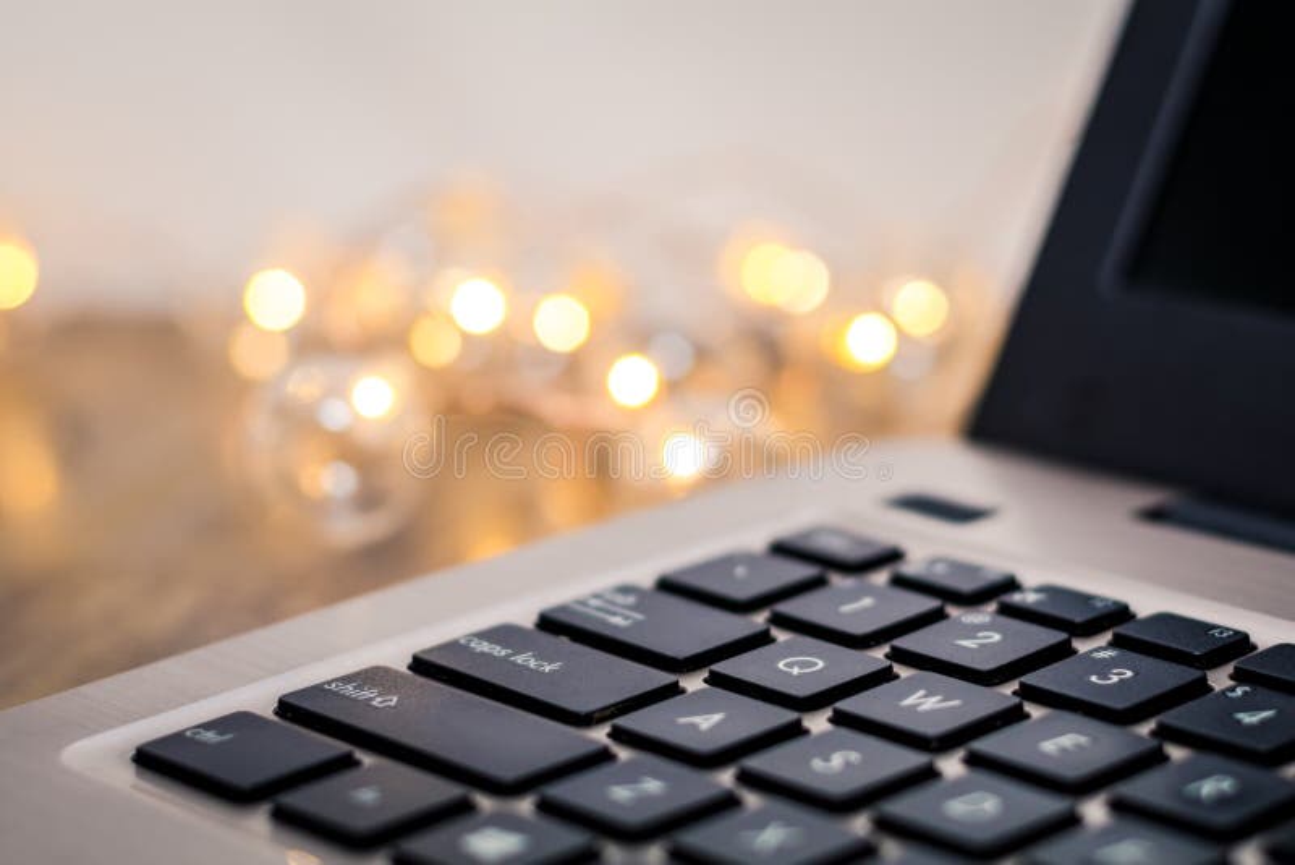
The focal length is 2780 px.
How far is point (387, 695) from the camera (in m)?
0.324
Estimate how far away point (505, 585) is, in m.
0.371
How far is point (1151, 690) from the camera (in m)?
0.319
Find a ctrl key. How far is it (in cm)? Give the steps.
Position in the image: (242, 755)
Edge pixels: (135, 754), (353, 757)
Size in pixels = √((353 - 135)² + (757 - 754)²) = 218 px
Physical size ≈ 2.4 cm
Distance from the camera = focal length × physical size / size in pixels = 2780 × 2.4 / 218 = 30.6 cm
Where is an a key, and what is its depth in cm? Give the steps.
Position in the image: (441, 729)
Edge pixels: (285, 694), (606, 758)
Size in pixels = √((606 - 285)² + (758 - 694)²) = 327 px
Physical size ≈ 3.7 cm
Distance from the camera = focal length × physical size / size in pixels = 2780 × 3.7 / 327 = 31.5 cm
